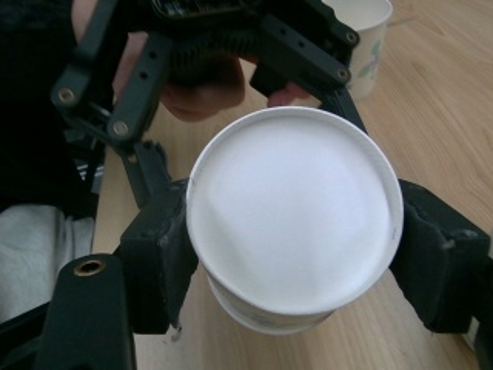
How far should the jaws open to grab the white paper cup at [295, 198] in meters?
Answer:
0.055 m.
